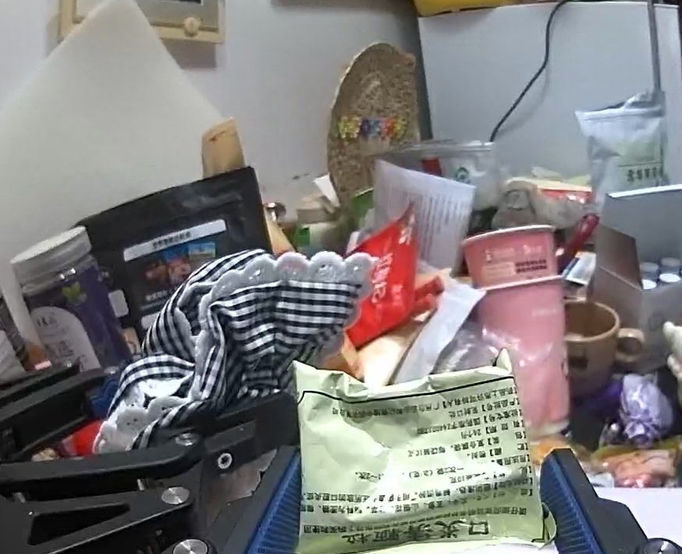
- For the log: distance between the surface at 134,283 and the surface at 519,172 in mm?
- approximately 766 millimeters
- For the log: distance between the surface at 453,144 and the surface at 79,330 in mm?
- approximately 414 millimeters
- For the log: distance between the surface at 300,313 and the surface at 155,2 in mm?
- approximately 499 millimeters
